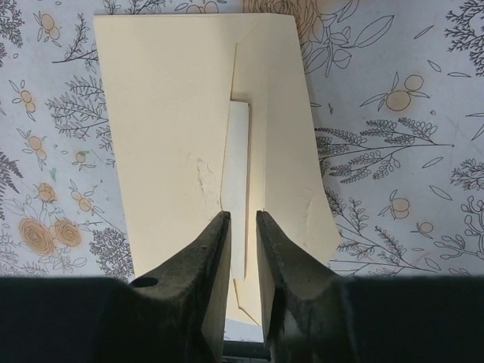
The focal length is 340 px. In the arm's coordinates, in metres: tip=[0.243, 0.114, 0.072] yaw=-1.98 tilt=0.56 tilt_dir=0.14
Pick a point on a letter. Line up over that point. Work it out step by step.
Letter: at (237, 174)
Going straight down, the gripper lands at: (278, 165)
Offset right in the picture ≈ -0.026 m
Offset up in the picture ≈ -0.009 m
Picture right, in the arm's axes = (cos(yaw), sin(yaw)) = (cos(-1.98), sin(-1.98)) = (-0.398, -0.917)
Picture up, in the arm's axes = (-sin(yaw), cos(yaw)) = (0.917, -0.398)
Move = offset right * picture right + offset up * picture up = -0.026 * (-0.398, -0.917) + (-0.009) * (0.917, -0.398) = (0.002, 0.027) m
New position = tip + move = (0.243, 0.114) + (0.002, 0.027) = (0.245, 0.141) m
Distance to move = sqrt(0.002^2 + 0.027^2) = 0.027 m
Lined up before moving (within 0.02 m)? 0.027 >= 0.02, so no
